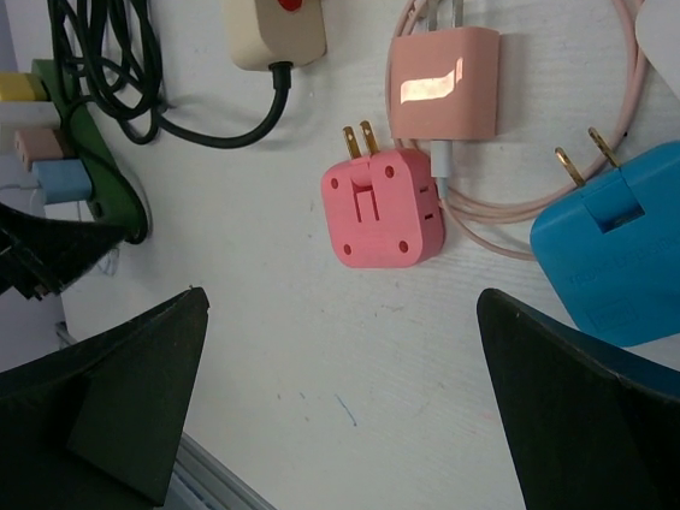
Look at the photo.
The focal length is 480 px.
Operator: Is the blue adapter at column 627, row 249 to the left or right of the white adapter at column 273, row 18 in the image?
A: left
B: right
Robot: B
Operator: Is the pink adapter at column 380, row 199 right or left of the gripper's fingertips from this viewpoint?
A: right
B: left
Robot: A
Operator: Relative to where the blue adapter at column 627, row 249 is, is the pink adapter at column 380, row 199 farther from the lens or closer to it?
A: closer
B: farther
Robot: B
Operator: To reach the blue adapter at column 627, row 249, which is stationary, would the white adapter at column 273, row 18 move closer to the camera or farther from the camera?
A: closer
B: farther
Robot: A
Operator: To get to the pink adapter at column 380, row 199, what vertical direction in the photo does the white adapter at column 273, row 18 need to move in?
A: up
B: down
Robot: B
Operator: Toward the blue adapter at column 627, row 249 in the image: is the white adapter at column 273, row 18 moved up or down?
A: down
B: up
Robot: A
